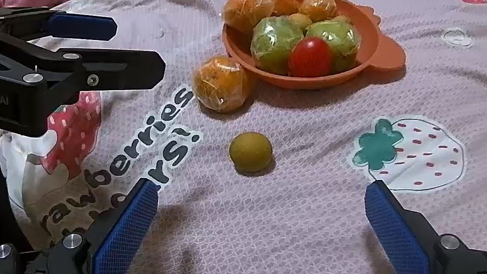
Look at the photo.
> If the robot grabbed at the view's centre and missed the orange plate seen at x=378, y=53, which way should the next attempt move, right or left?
right
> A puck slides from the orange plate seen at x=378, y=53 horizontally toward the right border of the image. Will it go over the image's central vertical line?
no
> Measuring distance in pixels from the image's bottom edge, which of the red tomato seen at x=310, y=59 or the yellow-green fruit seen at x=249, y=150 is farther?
the red tomato
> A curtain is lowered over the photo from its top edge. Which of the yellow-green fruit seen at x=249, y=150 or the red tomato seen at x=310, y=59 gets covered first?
the red tomato
